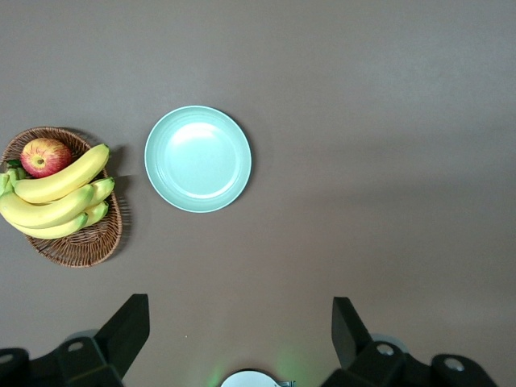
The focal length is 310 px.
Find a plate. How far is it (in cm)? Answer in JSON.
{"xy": [197, 151], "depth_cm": 59.4}
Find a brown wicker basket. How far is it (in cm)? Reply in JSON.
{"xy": [89, 246], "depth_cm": 64.1}
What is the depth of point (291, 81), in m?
0.565
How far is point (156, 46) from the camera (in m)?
0.554
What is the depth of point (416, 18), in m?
0.538
